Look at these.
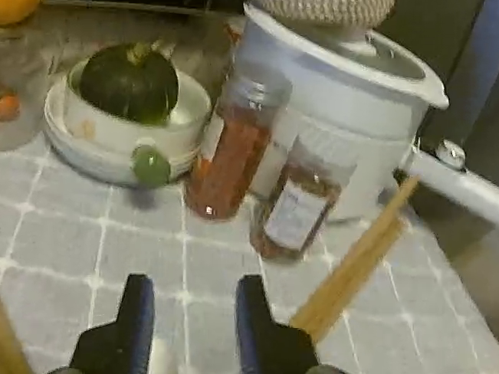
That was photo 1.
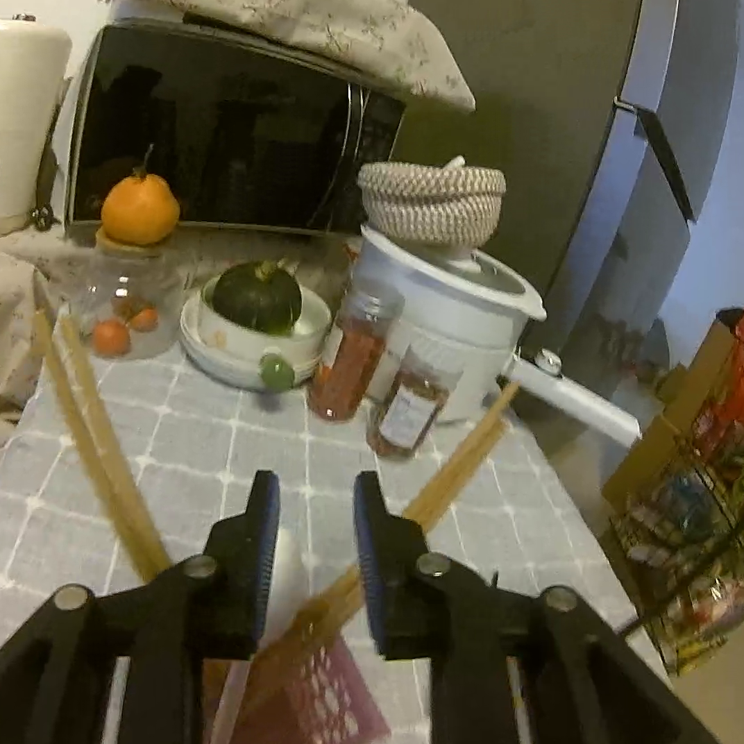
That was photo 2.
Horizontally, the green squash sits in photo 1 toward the left.
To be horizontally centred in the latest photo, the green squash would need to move right.
